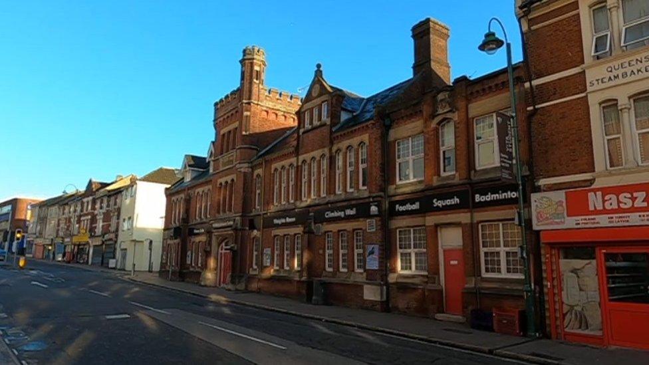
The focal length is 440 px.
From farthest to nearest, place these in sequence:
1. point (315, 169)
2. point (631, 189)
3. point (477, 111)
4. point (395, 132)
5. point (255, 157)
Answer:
point (255, 157) → point (315, 169) → point (395, 132) → point (477, 111) → point (631, 189)

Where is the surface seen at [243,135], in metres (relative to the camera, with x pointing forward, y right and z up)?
(31.94, -5.85, 3.39)

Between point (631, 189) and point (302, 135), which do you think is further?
point (302, 135)

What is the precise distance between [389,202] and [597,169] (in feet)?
28.7

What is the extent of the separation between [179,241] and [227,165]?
31.8ft

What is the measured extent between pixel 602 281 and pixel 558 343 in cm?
206

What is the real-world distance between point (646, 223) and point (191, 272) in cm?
3226

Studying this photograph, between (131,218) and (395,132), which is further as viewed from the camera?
(131,218)

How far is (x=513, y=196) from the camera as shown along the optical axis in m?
14.5

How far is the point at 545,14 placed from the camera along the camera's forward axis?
47.3 ft

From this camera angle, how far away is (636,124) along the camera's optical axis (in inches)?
478

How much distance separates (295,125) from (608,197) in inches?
1025

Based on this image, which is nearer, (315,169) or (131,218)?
(315,169)

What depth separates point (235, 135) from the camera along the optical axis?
1324 inches

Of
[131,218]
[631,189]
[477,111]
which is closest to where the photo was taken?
[631,189]

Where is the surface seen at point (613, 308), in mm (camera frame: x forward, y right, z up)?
(11734, 7622, -3333)

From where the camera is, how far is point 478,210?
51.6ft

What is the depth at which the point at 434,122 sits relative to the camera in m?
18.0

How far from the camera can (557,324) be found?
1283cm

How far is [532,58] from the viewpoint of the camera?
14625 millimetres

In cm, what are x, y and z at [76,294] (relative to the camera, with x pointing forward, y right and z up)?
(2306, -1288, -579)

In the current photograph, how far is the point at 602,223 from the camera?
39.1 feet

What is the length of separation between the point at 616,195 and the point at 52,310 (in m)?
19.3
